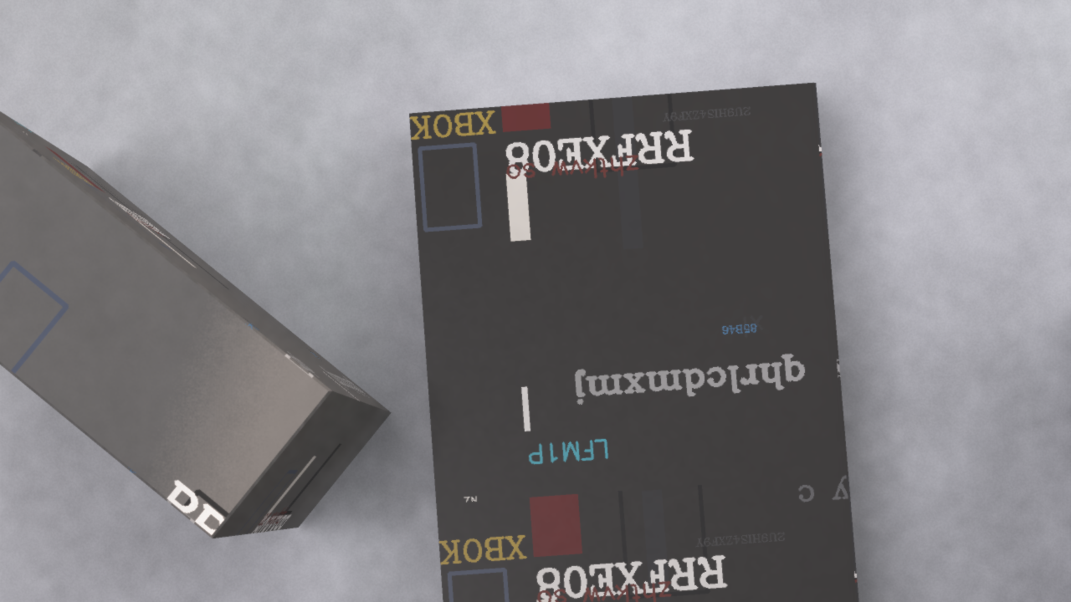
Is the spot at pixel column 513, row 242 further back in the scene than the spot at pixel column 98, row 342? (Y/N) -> Y
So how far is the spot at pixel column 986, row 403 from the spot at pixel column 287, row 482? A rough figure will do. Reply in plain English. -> Straight line: 0.30 meters.
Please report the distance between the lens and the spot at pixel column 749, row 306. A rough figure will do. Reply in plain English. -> I'd estimate 0.93 meters.
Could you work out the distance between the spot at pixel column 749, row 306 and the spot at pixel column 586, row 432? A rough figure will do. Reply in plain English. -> About 0.08 meters, straight-line.
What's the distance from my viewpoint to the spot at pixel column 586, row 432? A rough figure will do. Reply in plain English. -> The spot at pixel column 586, row 432 sits about 0.92 meters away.
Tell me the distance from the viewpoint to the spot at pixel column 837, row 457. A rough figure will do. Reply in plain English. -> Looks like 0.92 meters.
